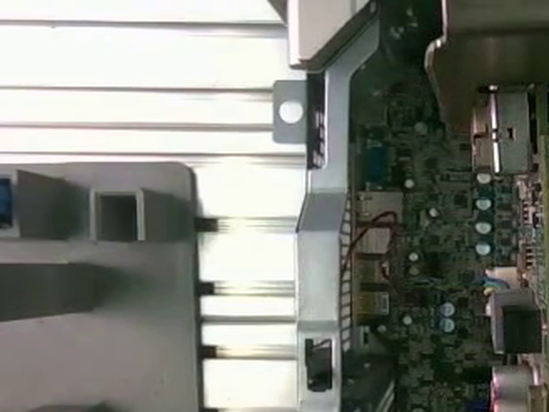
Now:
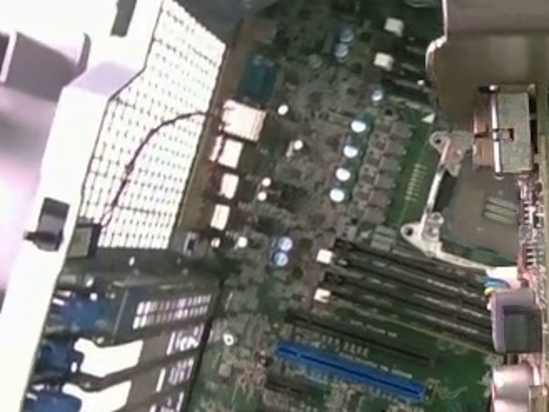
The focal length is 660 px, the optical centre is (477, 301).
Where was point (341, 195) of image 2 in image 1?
[487, 248]
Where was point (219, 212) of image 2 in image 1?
[380, 299]
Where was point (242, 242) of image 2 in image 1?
[407, 321]
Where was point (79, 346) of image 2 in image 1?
out of view
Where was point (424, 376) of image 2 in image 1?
out of view
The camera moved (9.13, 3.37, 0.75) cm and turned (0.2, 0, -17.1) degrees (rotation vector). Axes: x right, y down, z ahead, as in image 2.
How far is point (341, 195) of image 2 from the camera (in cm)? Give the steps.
Same point in image 1: (487, 248)
Lens distortion: small
Corrected for the turn = (487, 248) rotated by (-0.2, 0, 17.1) degrees = (502, 256)
Shift in x = 502 - 341 = 161 px
Pixels from centre = 502 - 477 = 25 px
Depth = (focal length × move right - pixels from centre × move ahead) / shift = (660 × 9.13 - 25 × 0.75) / 161 = (6025.8 - 18.75) / 161 = 6007.05 / 161 = 37.3 cm
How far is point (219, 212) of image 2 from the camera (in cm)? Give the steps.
Same point in image 1: (380, 299)
Lens distortion: small
Corrected for the turn = (380, 299) rotated by (-0.2, 0, 17.1) degrees = (385, 273)
Shift in x = 385 - 219 = 166 px
Pixels from centre = 385 - 477 = -92 px
Depth = (focal length × move right - pixels from centre × move ahead) / shift = (660 × 9.13 - (-92) × 0.75) / 166 = (6025.8 - (-69)) / 166 = 6094.8 / 166 = 36.7 cm
